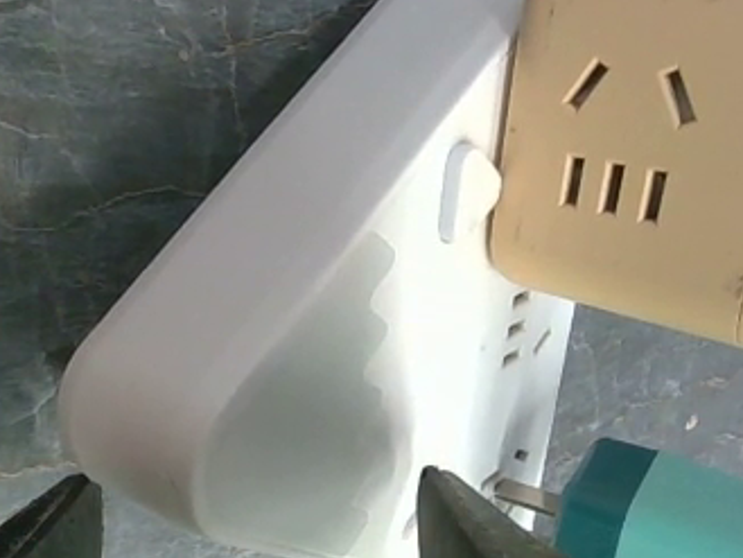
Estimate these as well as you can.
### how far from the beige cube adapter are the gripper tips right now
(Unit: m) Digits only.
0.087

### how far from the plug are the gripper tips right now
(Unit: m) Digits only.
0.079

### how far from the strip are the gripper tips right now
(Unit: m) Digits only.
0.031

